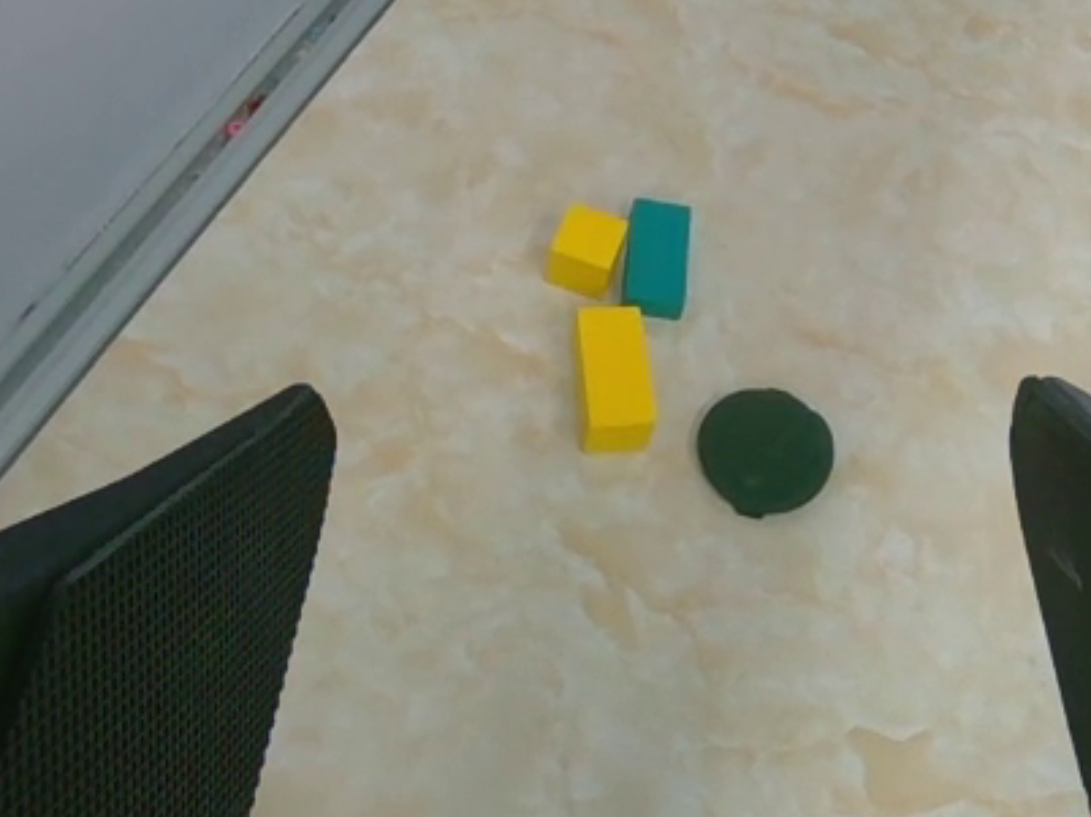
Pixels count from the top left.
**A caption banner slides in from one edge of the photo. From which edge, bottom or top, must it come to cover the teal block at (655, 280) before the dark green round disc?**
top

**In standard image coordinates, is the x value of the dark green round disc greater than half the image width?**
yes

